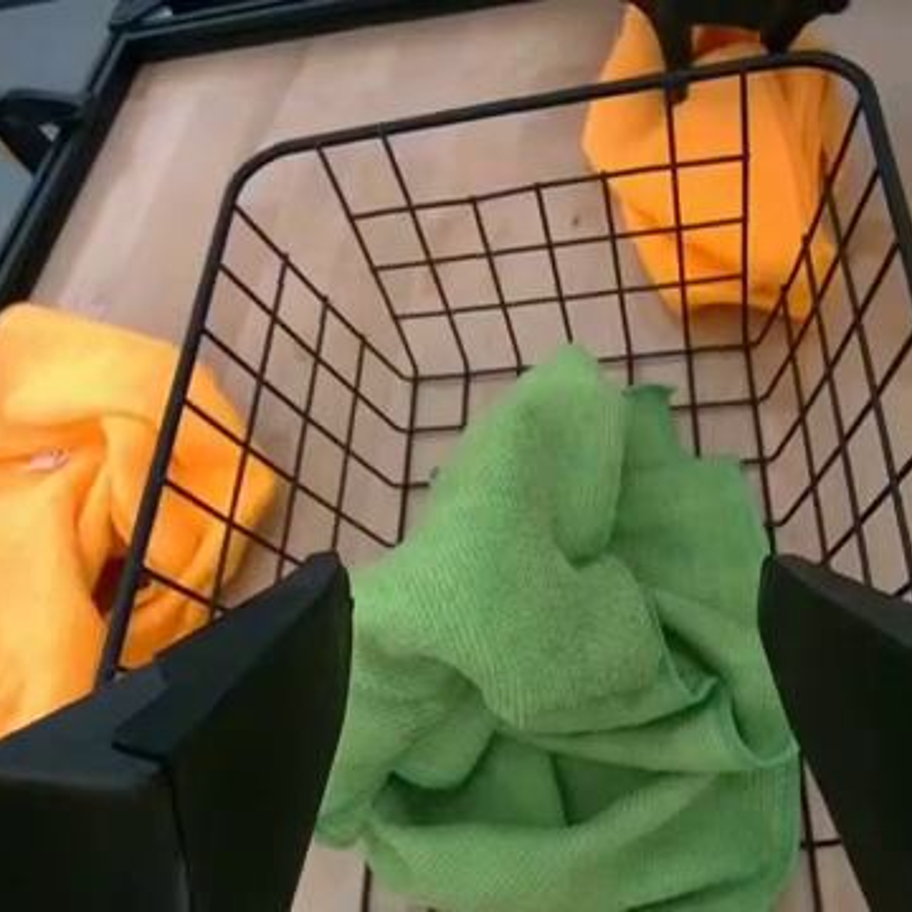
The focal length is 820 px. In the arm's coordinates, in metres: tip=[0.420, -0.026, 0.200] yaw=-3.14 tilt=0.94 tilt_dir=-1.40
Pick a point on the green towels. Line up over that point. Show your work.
Green towels: at (581, 609)
Where the gripper would land: (641, 818)
Offset right in the image ~ -0.008 m
Offset up in the image ~ 0.044 m
Image right, in the arm's axes = (cos(yaw), sin(yaw)) = (cos(-3.14), sin(-3.14)) = (-1.000, -0.002)
Image up, in the arm's axes = (-sin(yaw), cos(yaw)) = (0.002, -1.000)
Move = offset right * image right + offset up * image up = -0.008 * (-1.000, -0.002) + 0.044 * (0.002, -1.000) = (0.008, -0.044) m
New position = tip + move = (0.420, -0.026) + (0.008, -0.044) = (0.428, -0.070) m
Distance to move = sqrt(0.008**2 + (-0.044)**2) = 0.045 m
Lined up before the move (within 0.02 m)? 0.045 >= 0.02, so no
